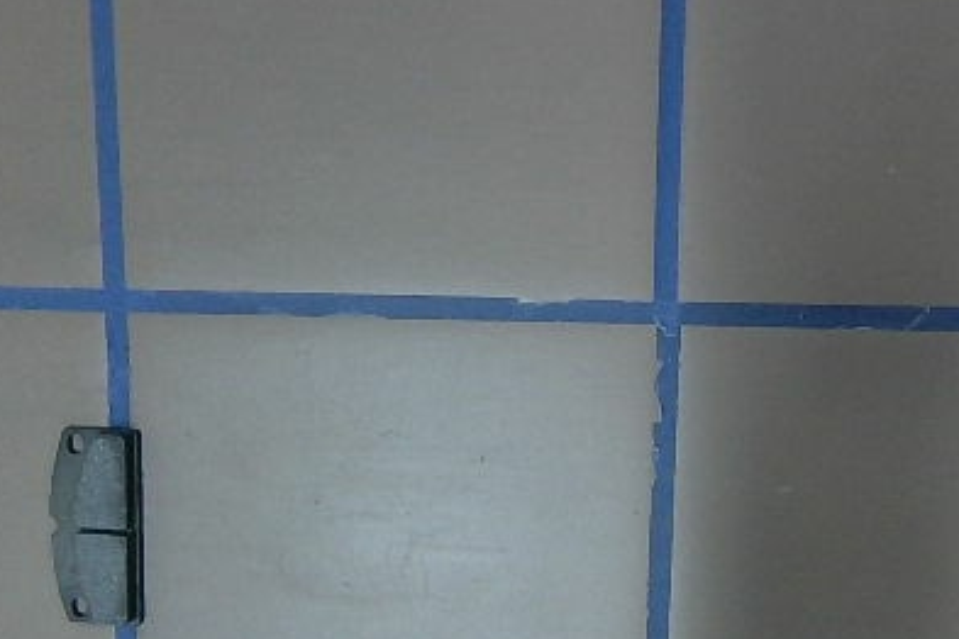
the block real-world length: 3 inches
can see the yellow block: No
